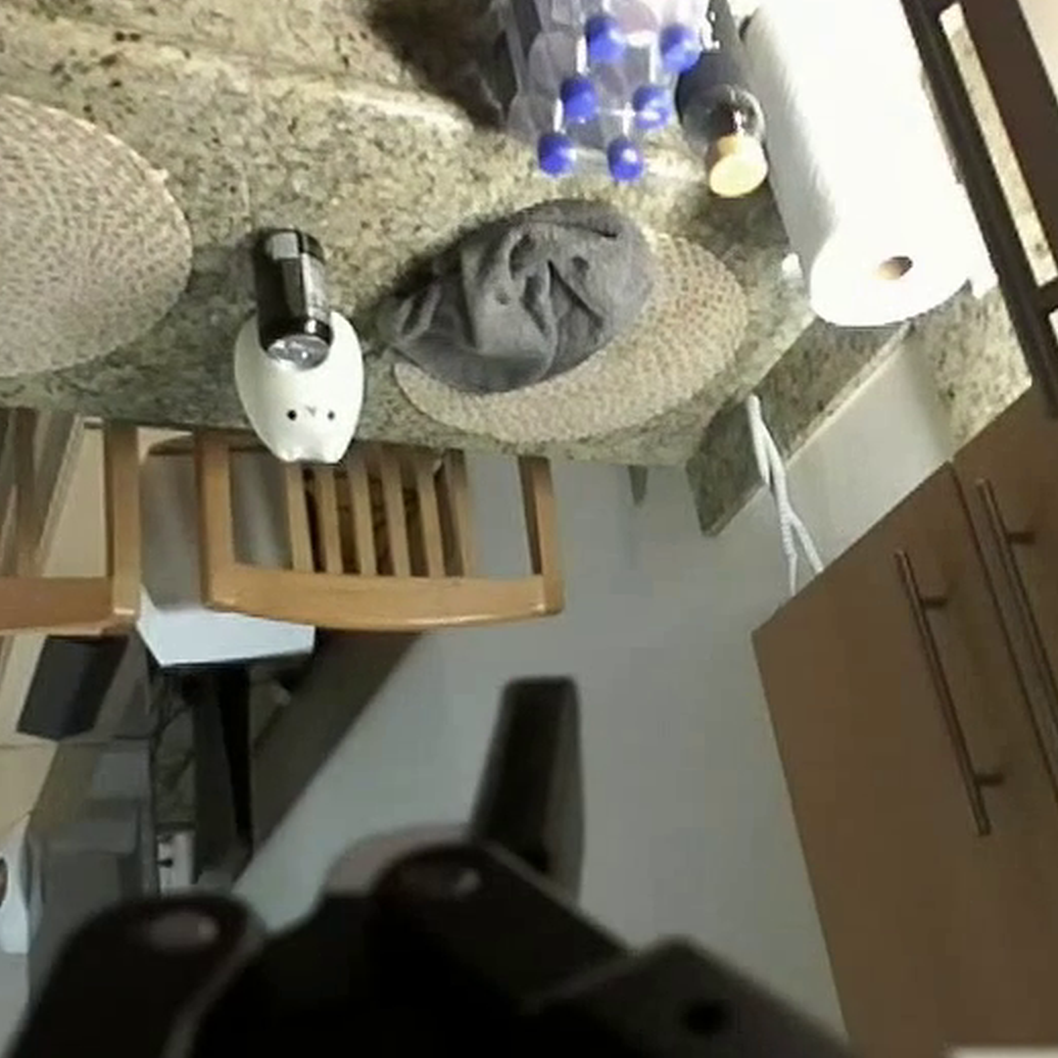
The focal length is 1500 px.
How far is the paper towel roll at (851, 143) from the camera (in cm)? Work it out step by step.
Real span ≈ 29.9 cm
Endpoints: (804, 5), (911, 318)
Apparent span = √((911 - 804)² + (318 - 5)²) = 331 px
Depth = focal length · real span / apparent span = 1500 · 29.9 / 331 = 135.5 cm
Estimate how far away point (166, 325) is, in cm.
144.7
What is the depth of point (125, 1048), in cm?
9.5
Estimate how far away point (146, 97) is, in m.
1.192
